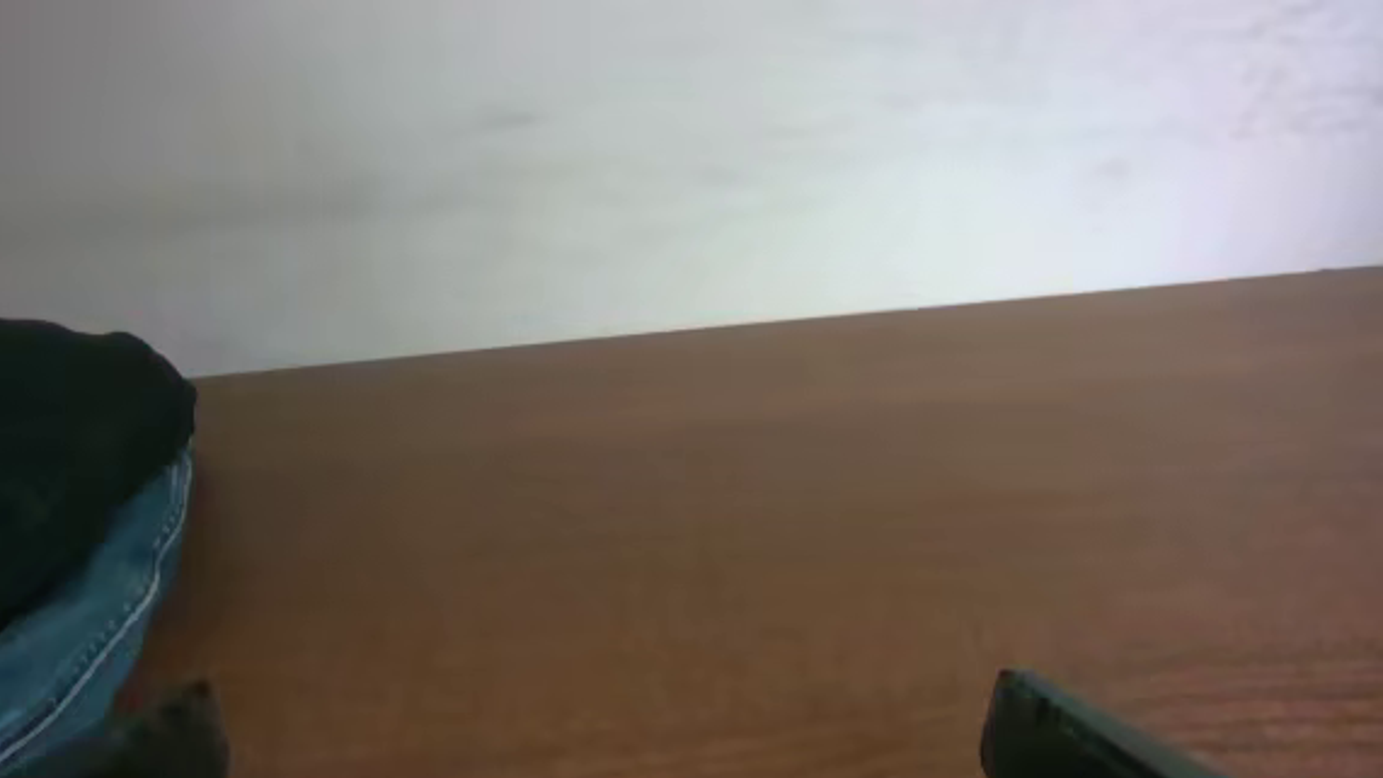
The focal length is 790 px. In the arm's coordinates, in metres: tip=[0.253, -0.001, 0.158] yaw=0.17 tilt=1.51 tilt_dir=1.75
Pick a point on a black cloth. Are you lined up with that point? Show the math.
Black cloth: pixel (8, 420)
Spot straight below the gripper: below the picture
Offset right in the picture ~ -0.268 m
Offset up in the picture ~ 0.230 m
Picture right, in the arm's axes = (cos(yaw), sin(yaw)) = (cos(0.17), sin(0.17)) = (0.986, 0.169)
Picture up, in the arm's axes = (-sin(yaw), cos(yaw)) = (-0.169, 0.986)
Move = offset right * picture right + offset up * picture up = -0.268 * (0.986, 0.169) + 0.230 * (-0.169, 0.986) = (-0.303, 0.181) m
Target = tip + move = (0.253, -0.001) + (-0.303, 0.181) = (-0.050, 0.180) m
Distance to move = sqrt((-0.303)**2 + 0.181**2) = 0.353 m
Lined up (within 0.02 m)? 0.353 >= 0.02, so no
